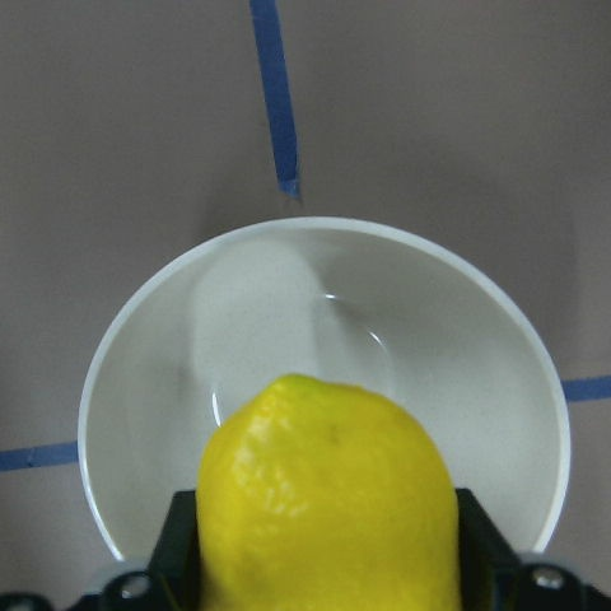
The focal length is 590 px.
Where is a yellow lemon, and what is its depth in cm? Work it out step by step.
Position in the image: (327, 509)
Edges: (196, 492), (455, 492)
Span in the image = 455 - 196 = 259 px
True span ~ 6.1 cm
Depth = focal length * true span / span in the image = 590 * 6.1 / 259 = 13.9 cm
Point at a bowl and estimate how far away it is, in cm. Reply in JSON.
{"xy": [335, 299], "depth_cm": 24.5}
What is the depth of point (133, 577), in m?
0.11
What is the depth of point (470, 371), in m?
0.22
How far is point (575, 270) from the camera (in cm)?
23.3
